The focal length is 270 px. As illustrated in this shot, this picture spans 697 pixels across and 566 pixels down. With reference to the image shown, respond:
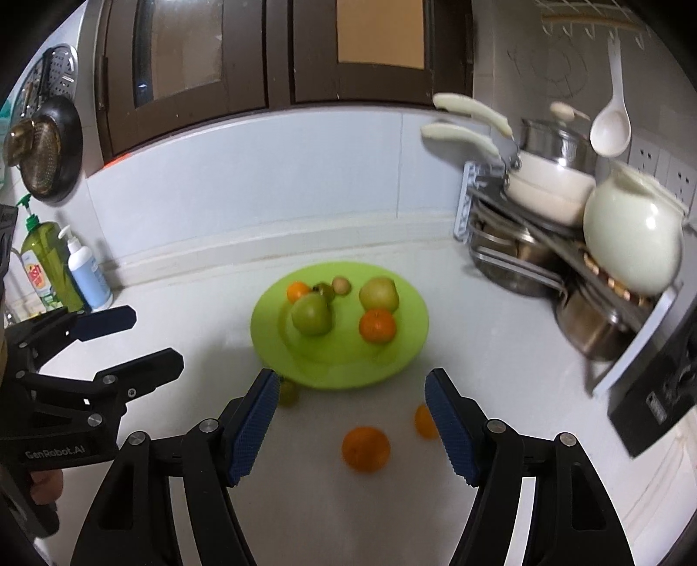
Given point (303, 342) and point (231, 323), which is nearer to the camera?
point (303, 342)

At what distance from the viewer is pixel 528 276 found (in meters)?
0.322

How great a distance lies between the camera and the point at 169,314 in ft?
1.179

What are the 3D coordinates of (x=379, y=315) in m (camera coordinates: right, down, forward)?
(0.030, 0.019, 0.300)

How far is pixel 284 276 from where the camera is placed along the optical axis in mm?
431

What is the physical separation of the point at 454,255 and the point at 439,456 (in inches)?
14.42

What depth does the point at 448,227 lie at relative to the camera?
1.665ft

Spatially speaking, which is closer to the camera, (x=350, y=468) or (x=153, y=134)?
(x=350, y=468)

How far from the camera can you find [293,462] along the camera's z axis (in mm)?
209

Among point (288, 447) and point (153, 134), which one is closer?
point (288, 447)

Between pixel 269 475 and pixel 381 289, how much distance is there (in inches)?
9.46

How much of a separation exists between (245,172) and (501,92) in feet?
1.620

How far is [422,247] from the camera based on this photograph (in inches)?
19.56

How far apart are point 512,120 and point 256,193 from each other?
1.628 ft

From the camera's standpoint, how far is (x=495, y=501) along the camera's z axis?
0.139 ft

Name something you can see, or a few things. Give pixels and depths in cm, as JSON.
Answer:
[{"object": "lime-green plate", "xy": [392, 366], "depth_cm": 27.3}]

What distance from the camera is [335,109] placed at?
1.158 feet

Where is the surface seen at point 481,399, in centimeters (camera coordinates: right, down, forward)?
(14.0, 10.9, 25.4)
